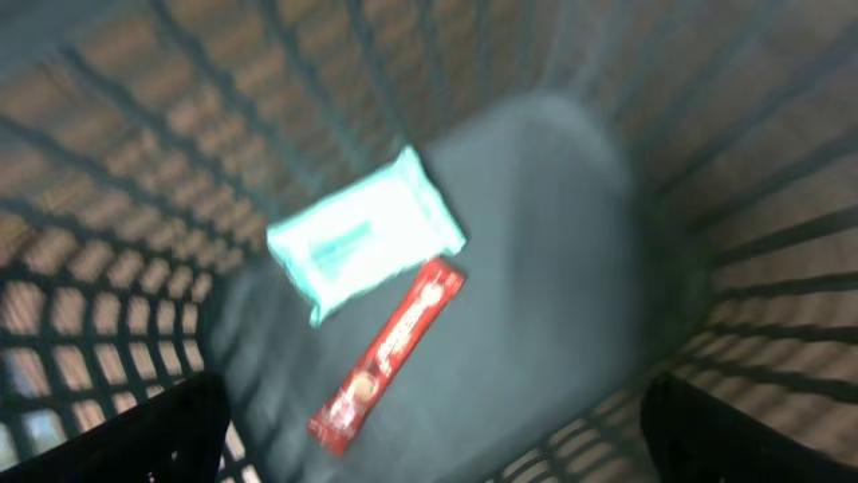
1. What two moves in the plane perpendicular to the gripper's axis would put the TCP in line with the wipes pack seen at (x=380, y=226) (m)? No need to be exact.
left 0.04 metres, down 0.06 metres
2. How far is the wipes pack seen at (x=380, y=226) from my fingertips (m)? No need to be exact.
roughly 0.23 metres
